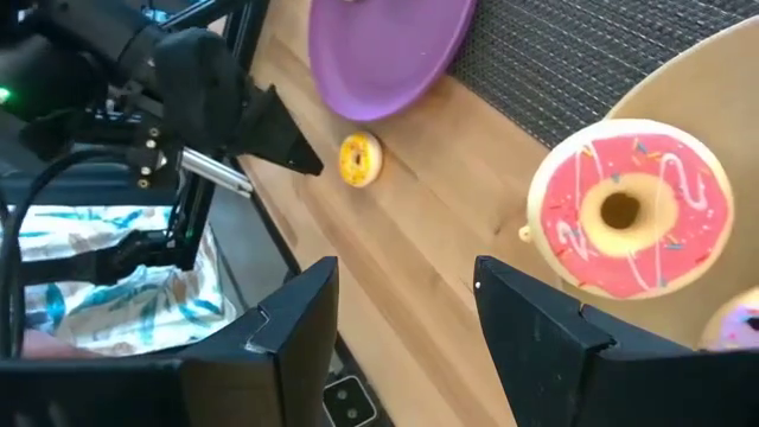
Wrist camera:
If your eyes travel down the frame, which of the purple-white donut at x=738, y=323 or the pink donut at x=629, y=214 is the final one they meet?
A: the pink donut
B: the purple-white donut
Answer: B
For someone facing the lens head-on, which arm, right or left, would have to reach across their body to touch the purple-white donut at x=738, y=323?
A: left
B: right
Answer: B
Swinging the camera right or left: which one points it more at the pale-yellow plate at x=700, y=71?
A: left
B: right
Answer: B
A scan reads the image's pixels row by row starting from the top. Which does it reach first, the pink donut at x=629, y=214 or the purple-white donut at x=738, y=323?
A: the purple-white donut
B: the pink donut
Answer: B
